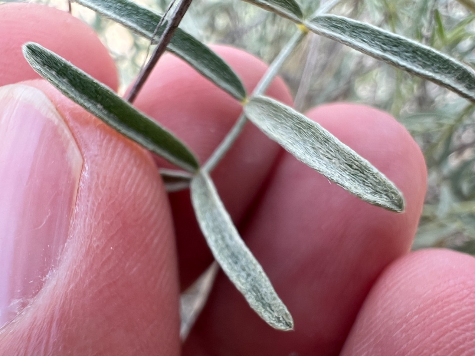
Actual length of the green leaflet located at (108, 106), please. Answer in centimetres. Estimated 1.9 centimetres.
